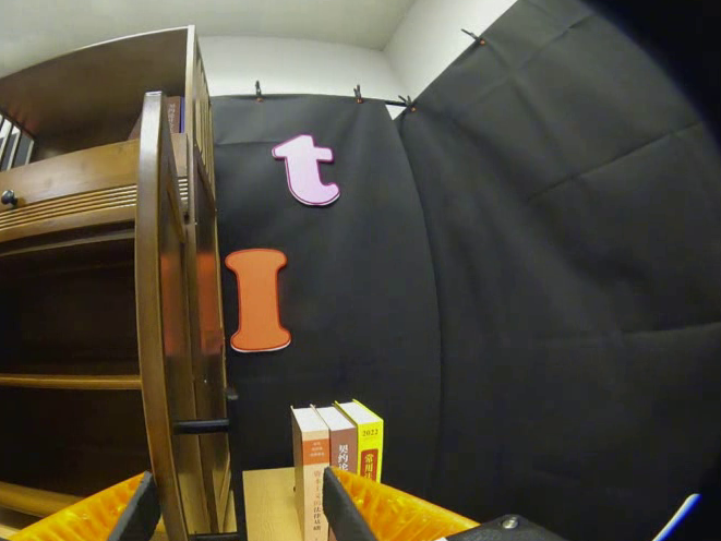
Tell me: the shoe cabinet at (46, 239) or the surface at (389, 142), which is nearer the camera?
shoe cabinet at (46, 239)

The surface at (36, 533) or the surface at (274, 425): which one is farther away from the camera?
surface at (274, 425)

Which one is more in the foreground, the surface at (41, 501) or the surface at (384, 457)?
surface at (41, 501)

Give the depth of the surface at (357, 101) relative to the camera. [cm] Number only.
93

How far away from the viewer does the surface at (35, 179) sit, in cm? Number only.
26

